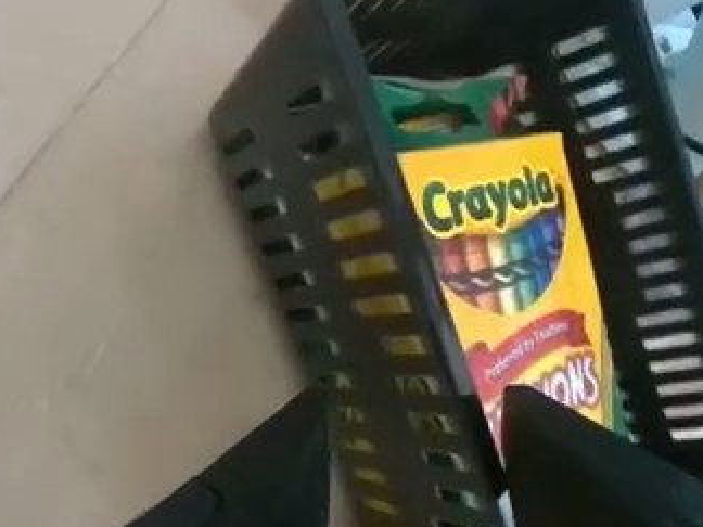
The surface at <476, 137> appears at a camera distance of 160 mm.
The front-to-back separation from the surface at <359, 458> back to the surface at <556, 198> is 28 mm.
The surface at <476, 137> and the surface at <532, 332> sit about 46 mm from each other.
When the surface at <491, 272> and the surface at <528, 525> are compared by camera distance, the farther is the surface at <491, 272>.
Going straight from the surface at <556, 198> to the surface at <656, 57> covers 44 mm.
